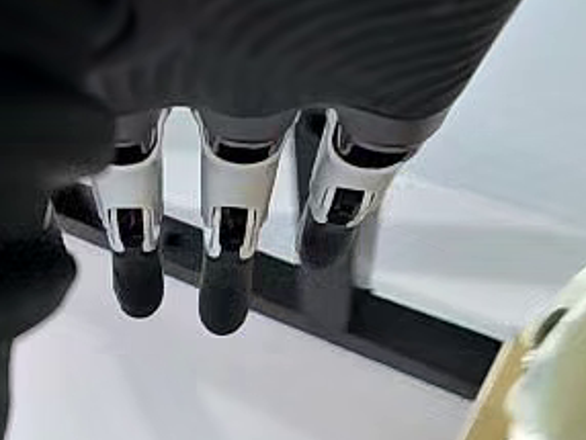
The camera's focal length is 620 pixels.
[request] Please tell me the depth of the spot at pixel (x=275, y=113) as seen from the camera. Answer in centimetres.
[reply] 8.2
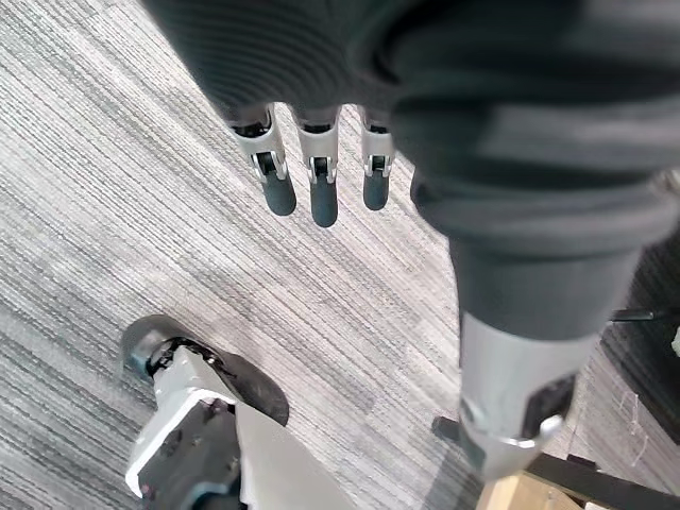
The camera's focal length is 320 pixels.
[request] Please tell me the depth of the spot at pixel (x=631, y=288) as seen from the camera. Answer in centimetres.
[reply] 67.2
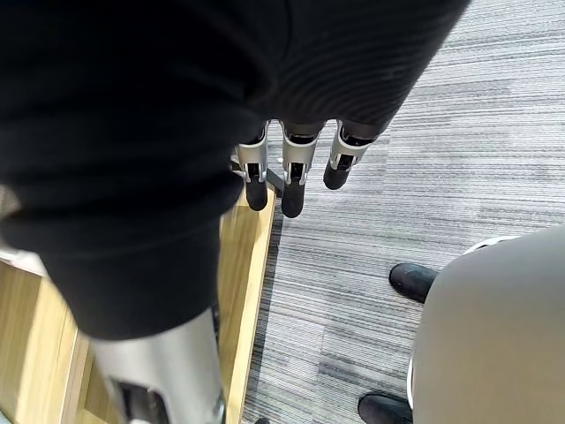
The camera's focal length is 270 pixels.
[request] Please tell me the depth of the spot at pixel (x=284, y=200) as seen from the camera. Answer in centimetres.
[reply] 17.8
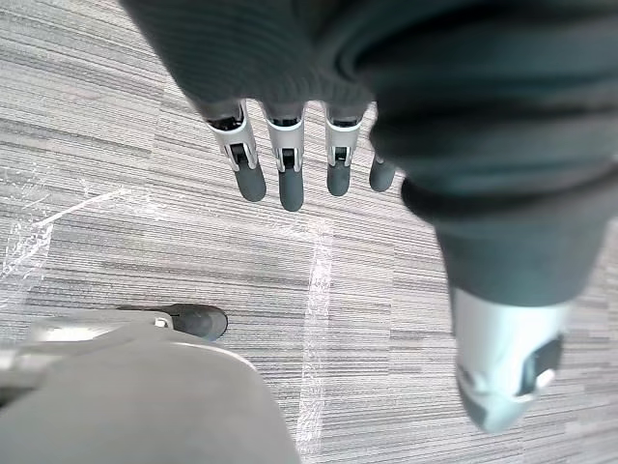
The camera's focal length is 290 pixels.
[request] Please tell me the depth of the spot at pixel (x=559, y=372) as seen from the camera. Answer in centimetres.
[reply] 90.9
